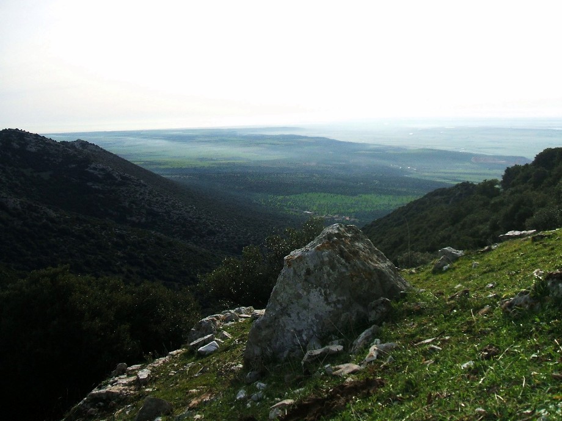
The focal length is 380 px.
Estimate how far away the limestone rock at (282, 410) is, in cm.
508.6
